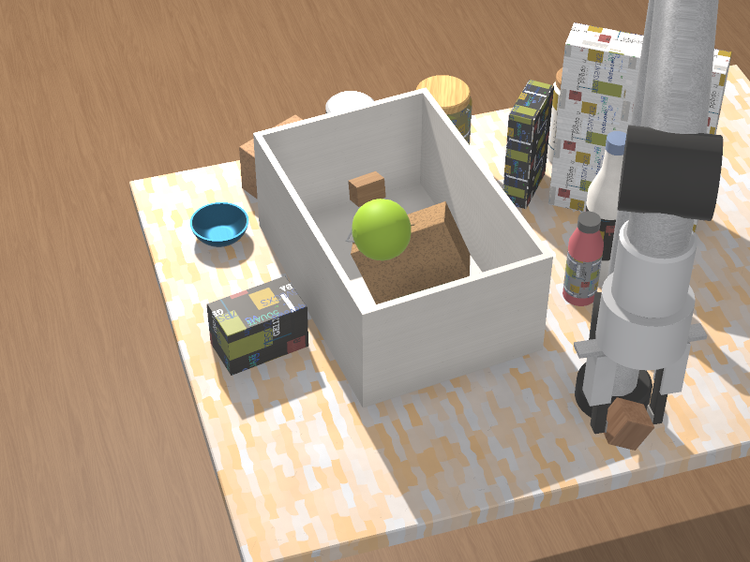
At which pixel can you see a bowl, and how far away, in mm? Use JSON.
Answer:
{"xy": [219, 224], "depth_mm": 2244}

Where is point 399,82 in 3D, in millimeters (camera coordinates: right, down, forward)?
(57, -451, 3549)

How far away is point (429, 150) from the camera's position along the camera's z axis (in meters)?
2.235

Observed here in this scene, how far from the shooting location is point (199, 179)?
2322 mm

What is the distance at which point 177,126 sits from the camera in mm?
3432

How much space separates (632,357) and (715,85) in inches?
29.14

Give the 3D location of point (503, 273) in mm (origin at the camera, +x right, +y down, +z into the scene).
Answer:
(160, -9, 1939)

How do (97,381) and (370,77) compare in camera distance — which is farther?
(370,77)

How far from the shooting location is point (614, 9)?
376.1cm

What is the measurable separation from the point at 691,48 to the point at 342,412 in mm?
806

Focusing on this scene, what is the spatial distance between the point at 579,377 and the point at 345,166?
48.0 cm

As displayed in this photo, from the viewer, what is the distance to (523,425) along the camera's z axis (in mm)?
1979

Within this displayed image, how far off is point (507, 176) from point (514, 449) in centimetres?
46.8

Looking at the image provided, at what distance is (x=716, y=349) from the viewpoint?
81.69 inches

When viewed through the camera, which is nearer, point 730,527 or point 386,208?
point 386,208

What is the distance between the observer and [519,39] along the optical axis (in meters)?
3.671

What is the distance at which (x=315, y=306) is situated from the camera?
2080mm

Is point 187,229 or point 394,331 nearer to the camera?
point 394,331
